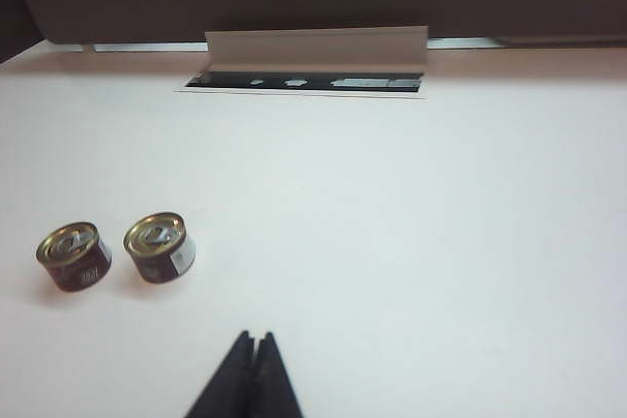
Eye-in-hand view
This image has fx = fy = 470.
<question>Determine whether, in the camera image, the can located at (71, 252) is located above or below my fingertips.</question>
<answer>Above.</answer>
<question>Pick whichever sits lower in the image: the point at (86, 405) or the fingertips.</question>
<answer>The point at (86, 405).</answer>
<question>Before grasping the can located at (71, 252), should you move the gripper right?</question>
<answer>No.</answer>
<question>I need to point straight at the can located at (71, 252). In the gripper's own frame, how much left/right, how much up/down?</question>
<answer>201mm left / 203mm down.</answer>
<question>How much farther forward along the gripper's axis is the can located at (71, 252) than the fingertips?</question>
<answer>253mm.</answer>
